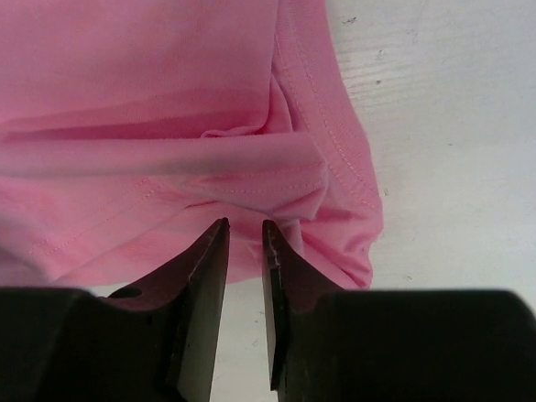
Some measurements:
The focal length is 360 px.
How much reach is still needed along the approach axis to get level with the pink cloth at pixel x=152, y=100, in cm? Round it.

4 cm.

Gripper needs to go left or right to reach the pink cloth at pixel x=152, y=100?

Left.

